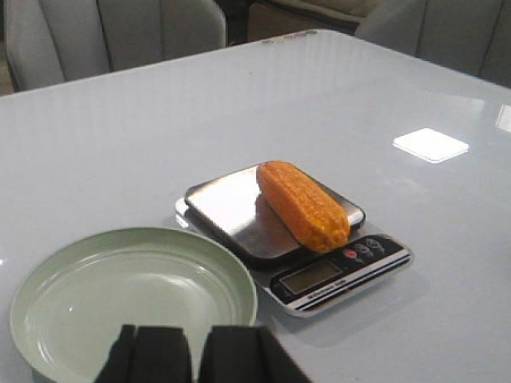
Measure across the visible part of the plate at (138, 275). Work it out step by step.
Real size ≈ 19.6 cm
Edges: (10, 323), (254, 286)
Apparent size = sqrt((254 - 10)^2 + (323 - 286)^2) = 247 px
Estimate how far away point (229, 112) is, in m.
0.83
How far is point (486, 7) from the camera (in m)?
1.03
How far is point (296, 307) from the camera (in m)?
0.45
